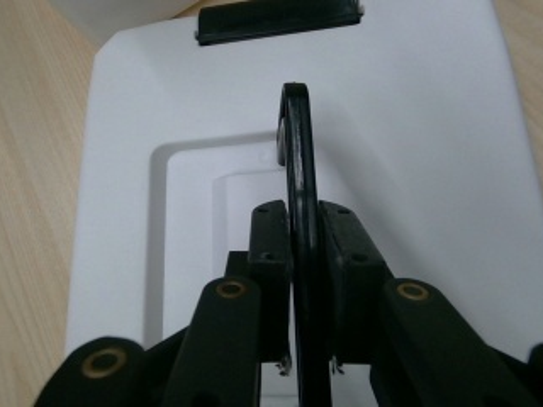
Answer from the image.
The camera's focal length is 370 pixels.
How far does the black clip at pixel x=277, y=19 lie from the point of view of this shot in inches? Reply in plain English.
Somewhere near 6.1 inches.
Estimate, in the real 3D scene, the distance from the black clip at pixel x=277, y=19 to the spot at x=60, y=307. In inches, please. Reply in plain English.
Around 6.4 inches.
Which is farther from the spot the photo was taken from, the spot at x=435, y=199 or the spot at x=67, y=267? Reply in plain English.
The spot at x=67, y=267, it's more distant.
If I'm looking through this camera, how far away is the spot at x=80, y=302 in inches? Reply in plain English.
About 5.5 inches from the camera.
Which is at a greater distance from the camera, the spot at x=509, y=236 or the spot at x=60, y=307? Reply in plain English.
It would be the spot at x=60, y=307.
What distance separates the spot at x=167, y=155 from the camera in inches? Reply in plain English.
The depth is 6.0 inches.
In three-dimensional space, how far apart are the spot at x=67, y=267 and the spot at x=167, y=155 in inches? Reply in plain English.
Around 3.0 inches.
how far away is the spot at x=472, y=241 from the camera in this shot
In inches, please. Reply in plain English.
Maybe 5.7 inches.
